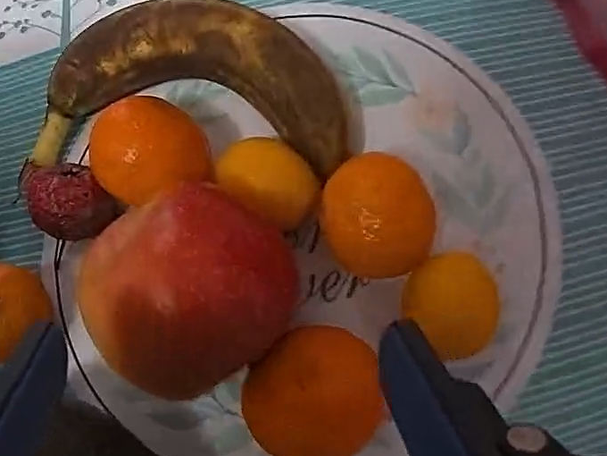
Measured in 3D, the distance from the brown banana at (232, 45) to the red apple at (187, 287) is 9.8 cm.
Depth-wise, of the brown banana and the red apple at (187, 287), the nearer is the red apple.
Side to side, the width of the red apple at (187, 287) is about 6.5 cm.
